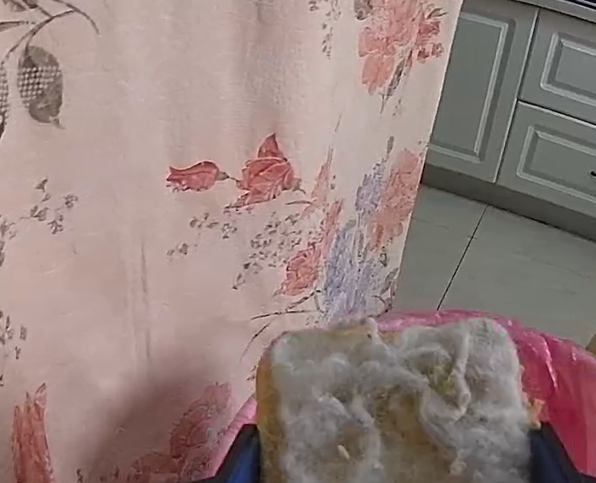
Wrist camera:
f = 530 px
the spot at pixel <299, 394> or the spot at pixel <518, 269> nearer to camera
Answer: the spot at pixel <299, 394>
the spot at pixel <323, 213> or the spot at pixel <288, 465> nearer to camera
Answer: the spot at pixel <288, 465>
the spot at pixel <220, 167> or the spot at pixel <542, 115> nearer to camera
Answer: the spot at pixel <220, 167>
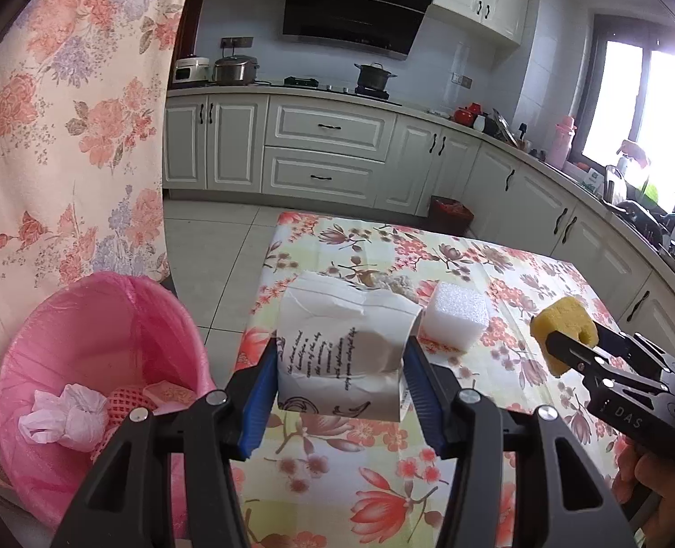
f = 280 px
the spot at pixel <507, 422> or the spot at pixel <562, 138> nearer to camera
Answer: the spot at pixel <507, 422>
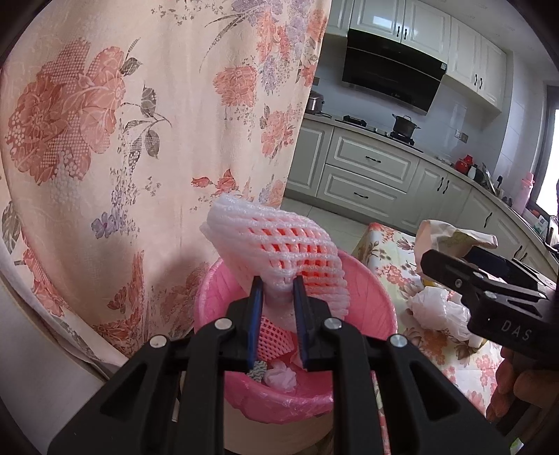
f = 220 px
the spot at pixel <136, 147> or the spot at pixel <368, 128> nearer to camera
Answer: the spot at pixel <136, 147>
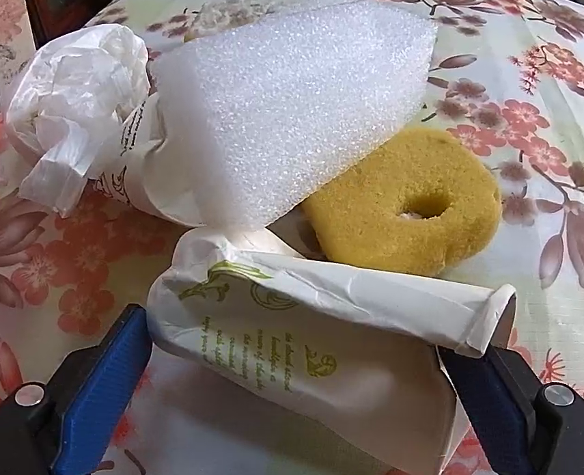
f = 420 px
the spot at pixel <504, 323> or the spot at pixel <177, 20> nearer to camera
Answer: the spot at pixel <504, 323>
